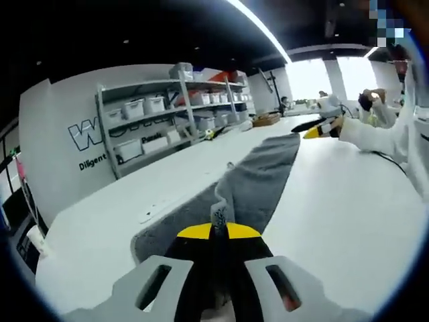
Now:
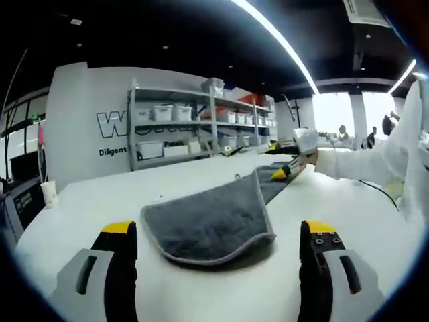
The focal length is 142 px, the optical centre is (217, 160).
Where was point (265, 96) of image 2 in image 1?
[237, 71]
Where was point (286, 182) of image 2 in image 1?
[290, 163]
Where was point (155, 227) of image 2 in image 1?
hidden
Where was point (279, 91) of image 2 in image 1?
[250, 65]
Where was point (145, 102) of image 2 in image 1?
[114, 102]
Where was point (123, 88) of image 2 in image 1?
[90, 93]
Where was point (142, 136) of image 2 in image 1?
[118, 138]
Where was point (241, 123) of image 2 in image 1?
[216, 102]
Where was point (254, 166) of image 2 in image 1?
[244, 148]
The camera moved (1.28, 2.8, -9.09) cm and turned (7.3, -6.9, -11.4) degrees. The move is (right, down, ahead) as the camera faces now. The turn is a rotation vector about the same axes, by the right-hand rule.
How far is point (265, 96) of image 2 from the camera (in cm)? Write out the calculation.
Same point in image 1: (237, 71)
Lens distortion: too large to triangulate
Depth ≈ 485.6 cm
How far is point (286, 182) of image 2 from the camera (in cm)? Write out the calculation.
Same point in image 1: (290, 163)
Lens distortion: too large to triangulate
Depth ≈ 40.6 cm
